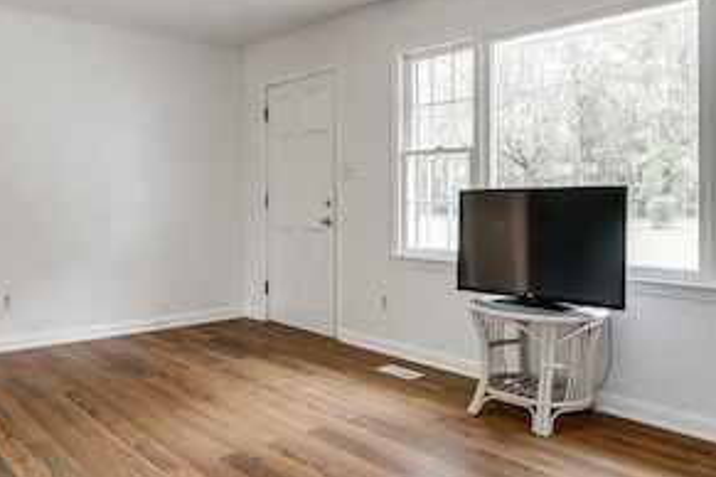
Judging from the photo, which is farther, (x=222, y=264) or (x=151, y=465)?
(x=222, y=264)

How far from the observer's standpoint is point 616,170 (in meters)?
3.46

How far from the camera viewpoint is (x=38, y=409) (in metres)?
3.46

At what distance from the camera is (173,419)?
132 inches

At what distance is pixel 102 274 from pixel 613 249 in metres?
3.87

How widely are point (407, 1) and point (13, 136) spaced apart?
120 inches

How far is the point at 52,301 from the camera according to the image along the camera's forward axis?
4.90 m

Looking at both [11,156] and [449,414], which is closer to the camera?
[449,414]

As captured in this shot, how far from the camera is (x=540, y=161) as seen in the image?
3821 millimetres

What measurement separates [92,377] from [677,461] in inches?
128

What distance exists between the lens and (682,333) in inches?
127

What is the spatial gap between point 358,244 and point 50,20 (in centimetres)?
292

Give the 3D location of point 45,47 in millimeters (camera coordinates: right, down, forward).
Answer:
(-2406, -1468, 4738)

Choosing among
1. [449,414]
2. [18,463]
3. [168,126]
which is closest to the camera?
[18,463]

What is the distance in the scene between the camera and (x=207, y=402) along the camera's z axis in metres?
3.62

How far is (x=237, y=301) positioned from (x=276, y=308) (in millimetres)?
495

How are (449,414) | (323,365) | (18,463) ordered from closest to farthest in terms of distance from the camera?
1. (18,463)
2. (449,414)
3. (323,365)

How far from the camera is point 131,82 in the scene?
5237 mm

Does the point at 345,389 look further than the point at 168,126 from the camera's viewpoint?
No

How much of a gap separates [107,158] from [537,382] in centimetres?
370

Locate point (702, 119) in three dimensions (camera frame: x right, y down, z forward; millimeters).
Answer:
(1592, -566, 3059)

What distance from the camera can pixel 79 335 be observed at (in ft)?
16.5

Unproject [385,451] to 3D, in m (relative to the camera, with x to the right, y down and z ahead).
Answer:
(0.11, 0.94, 2.98)
